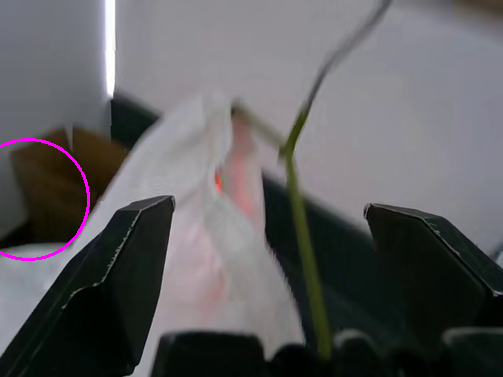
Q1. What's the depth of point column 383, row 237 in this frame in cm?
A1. about 9.4 centimetres

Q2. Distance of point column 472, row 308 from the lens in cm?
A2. about 6.2 centimetres

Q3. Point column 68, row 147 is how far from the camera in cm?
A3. about 86.9 centimetres

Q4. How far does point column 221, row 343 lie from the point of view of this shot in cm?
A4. about 4.8 centimetres

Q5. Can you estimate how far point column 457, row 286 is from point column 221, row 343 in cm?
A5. about 5.2 centimetres

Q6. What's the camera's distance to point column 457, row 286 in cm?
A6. about 6.5 centimetres

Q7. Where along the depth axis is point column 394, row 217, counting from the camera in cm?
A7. about 8.7 centimetres

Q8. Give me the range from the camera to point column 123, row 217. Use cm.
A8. about 7.5 centimetres

